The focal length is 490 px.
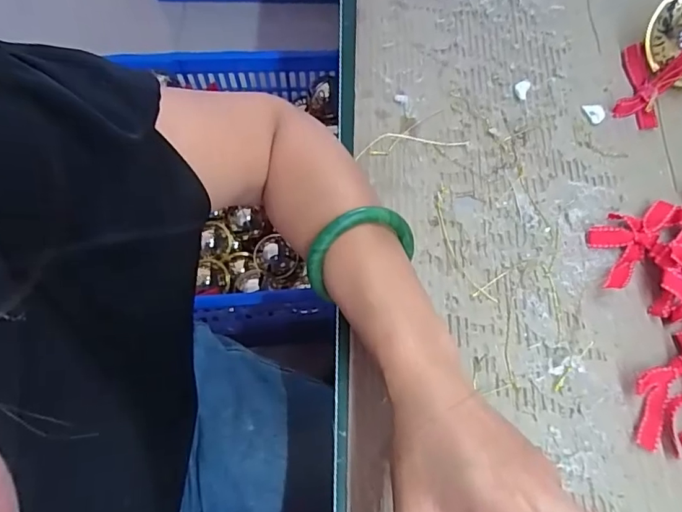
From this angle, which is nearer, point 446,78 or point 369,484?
point 369,484

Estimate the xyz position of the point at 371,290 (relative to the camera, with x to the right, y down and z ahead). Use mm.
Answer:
(20, 21, 314)

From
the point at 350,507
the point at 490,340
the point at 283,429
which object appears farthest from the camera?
the point at 283,429

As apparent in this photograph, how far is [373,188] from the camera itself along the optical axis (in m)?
0.40

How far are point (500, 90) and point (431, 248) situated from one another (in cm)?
16.9

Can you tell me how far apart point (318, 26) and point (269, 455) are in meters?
1.32

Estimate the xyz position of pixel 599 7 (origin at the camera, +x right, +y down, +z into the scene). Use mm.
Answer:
(254, -244, 467)

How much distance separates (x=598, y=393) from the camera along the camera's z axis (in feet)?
1.15

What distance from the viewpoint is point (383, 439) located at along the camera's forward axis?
1.133ft

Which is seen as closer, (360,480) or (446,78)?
(360,480)

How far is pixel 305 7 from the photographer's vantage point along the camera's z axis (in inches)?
54.85

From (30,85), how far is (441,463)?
0.25 m

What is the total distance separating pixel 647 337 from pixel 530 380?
0.315 ft

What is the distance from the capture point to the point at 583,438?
0.34 meters

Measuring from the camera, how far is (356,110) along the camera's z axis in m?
0.43

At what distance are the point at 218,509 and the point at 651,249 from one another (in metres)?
0.44

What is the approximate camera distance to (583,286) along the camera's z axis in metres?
0.38

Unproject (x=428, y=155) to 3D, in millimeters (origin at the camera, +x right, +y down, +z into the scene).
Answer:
(74, -85, 412)

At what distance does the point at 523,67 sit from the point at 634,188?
0.15 meters

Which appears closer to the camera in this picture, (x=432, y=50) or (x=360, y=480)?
(x=360, y=480)

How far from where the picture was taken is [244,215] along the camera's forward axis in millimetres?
937

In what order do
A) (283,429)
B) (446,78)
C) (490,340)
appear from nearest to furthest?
(490,340), (446,78), (283,429)

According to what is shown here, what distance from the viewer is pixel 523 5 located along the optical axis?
1.520ft
